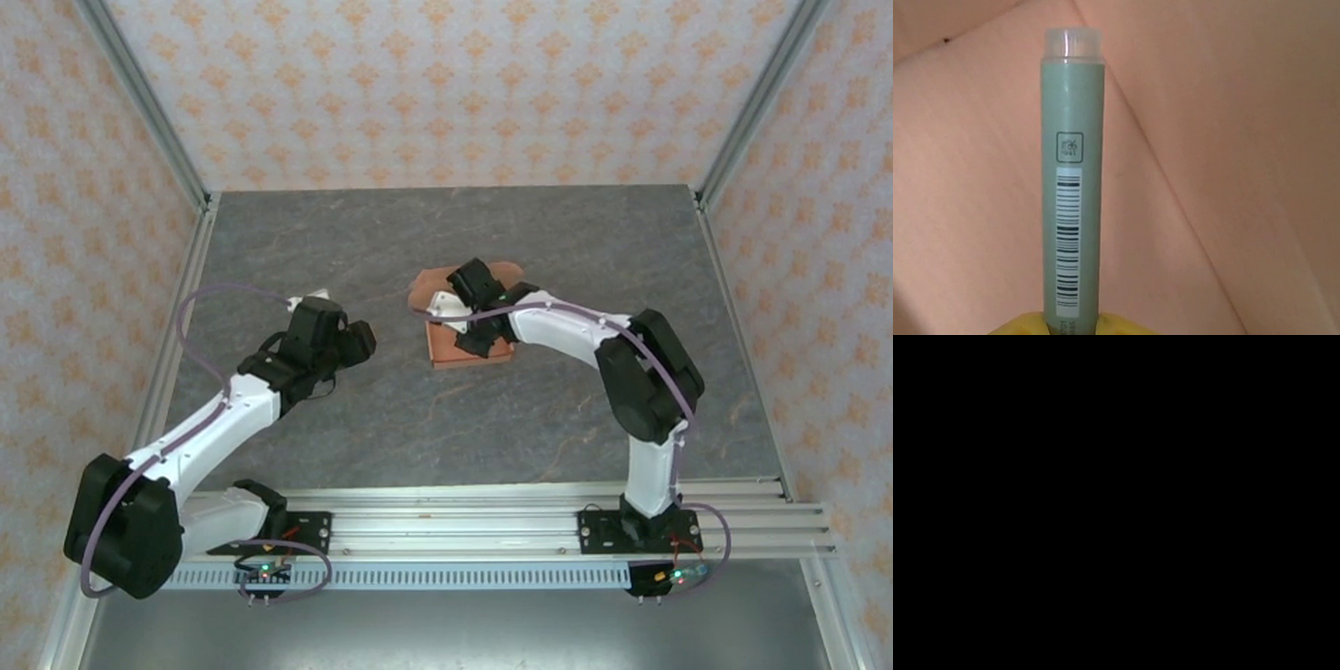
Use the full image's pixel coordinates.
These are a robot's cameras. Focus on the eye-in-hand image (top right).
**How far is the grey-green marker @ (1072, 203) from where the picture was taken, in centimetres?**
7.7 centimetres.

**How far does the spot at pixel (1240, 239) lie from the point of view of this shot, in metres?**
0.125 metres.

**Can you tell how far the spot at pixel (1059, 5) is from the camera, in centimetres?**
12.1 centimetres.

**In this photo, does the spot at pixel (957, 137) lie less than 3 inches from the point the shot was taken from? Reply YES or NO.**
NO.

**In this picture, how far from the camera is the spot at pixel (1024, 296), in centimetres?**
12.4 centimetres.

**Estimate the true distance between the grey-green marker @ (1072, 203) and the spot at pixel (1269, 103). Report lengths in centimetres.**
4.5 centimetres.

